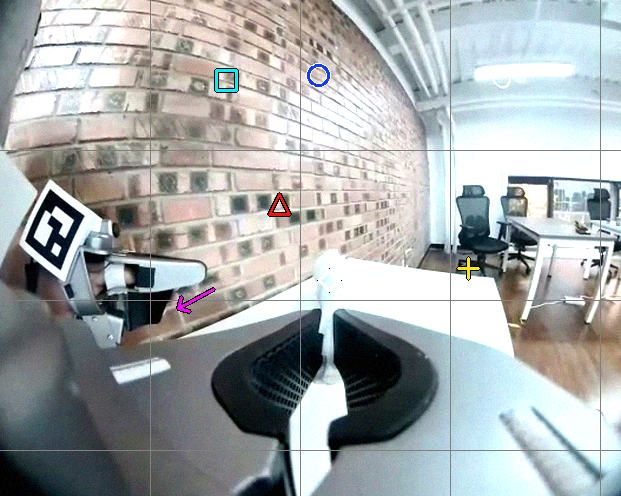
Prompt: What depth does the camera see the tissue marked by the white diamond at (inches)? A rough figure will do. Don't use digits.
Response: Four inches

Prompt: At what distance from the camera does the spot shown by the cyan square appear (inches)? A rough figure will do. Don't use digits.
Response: Thirteen inches

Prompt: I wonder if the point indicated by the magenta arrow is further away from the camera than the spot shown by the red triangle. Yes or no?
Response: No

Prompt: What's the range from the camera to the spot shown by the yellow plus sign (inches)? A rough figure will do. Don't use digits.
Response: Seventy-five inches

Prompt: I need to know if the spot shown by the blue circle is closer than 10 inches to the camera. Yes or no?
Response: No

